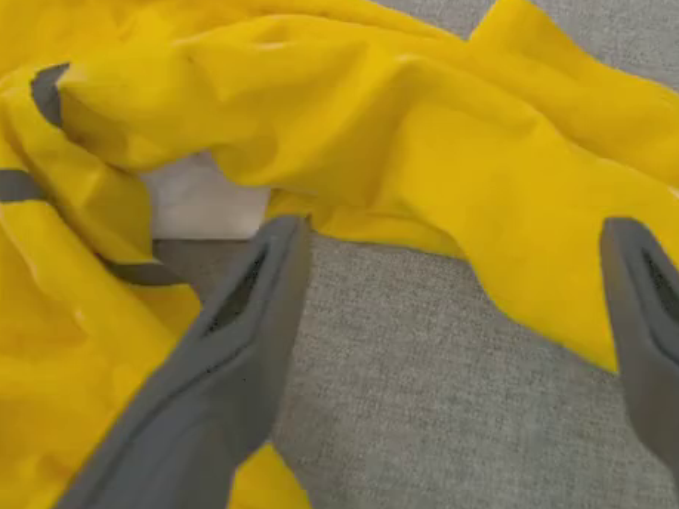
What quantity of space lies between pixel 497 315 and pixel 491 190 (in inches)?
1.35

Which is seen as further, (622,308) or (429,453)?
(429,453)

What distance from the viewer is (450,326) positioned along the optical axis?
0.188 m

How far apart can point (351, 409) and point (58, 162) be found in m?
0.089

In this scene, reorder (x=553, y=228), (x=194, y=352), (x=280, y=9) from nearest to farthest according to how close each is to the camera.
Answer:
(x=194, y=352) < (x=553, y=228) < (x=280, y=9)

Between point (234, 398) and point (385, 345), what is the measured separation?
10.6 centimetres

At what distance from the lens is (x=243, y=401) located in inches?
3.45

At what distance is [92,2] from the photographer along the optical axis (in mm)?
222

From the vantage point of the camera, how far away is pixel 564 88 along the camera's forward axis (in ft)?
0.602

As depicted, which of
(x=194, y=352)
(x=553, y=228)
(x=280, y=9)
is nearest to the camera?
(x=194, y=352)

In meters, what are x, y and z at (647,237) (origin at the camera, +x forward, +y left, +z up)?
(0.095, -0.041, 0.002)

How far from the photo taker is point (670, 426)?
0.079m

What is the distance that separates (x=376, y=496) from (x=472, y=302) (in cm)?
5.0

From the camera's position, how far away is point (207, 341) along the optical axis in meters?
0.088

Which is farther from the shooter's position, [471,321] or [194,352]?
[471,321]

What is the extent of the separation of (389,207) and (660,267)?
10.5 centimetres

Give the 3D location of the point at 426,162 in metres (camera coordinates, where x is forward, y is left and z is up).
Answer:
(0.179, -0.021, 0.023)

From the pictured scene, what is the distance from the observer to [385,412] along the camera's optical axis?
184mm

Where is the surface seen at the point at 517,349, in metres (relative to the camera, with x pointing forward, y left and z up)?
(0.183, -0.044, -0.024)

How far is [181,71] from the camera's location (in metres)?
0.171

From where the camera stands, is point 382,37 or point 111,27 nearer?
point 382,37

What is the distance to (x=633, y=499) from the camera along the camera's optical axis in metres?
0.168

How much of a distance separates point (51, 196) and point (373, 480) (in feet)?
0.321
